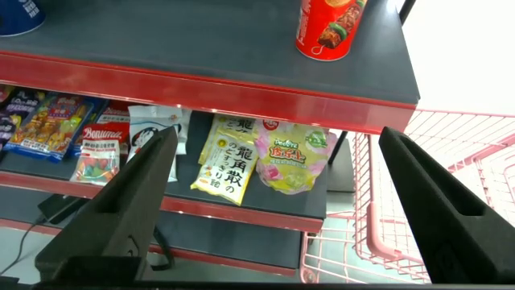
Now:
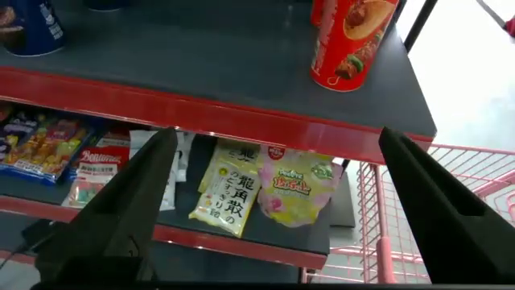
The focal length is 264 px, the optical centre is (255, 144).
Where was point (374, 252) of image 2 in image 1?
[365, 215]
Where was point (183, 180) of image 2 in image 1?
[183, 152]
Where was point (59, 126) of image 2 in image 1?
[59, 104]
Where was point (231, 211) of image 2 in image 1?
[230, 181]
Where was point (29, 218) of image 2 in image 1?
[42, 193]
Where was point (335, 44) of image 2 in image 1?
[317, 12]
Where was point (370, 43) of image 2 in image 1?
[352, 10]
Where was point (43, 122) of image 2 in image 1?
[44, 101]
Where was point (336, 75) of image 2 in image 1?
[320, 44]
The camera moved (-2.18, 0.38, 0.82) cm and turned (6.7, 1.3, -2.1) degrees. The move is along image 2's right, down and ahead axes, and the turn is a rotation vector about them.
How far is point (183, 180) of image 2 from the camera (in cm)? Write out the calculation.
Same point in image 1: (183, 152)
Lens distortion: small
Without the rotation = (183, 152) rotated by (-6.7, -1.3, 2.1) degrees = (175, 180)
Parallax in x = 175 - 183 = -8 px, too small to triangulate
Depth ~ 66.6 cm
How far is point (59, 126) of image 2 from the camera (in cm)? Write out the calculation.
Same point in image 1: (59, 104)
Lens distortion: small
Without the rotation = (59, 104) rotated by (-6.7, -1.3, 2.1) degrees = (53, 127)
Parallax in x = 53 - 59 = -6 px, too small to triangulate
Depth ~ 73.1 cm
